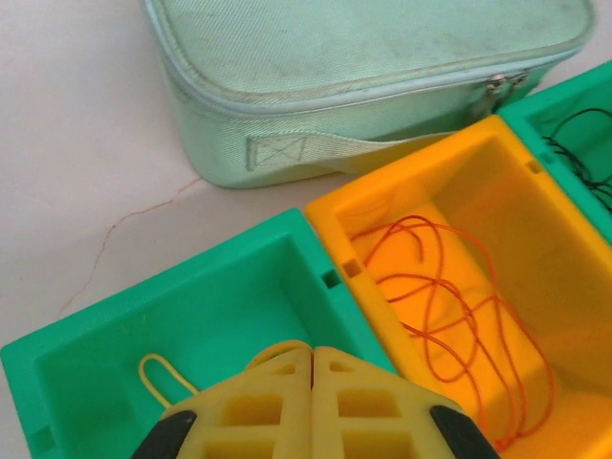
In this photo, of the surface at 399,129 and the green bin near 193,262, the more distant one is the surface at 399,129.
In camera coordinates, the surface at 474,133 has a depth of 19.0cm.
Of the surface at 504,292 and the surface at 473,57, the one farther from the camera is the surface at 504,292.
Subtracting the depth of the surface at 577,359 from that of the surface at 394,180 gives -3.4cm.
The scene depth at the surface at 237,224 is 23.8cm.
